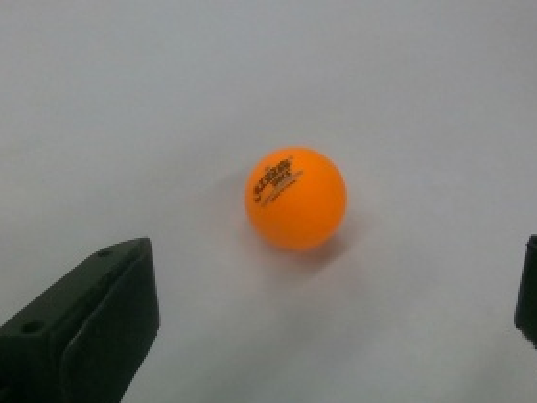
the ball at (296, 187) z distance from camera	148 millimeters
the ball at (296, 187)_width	37 millimeters
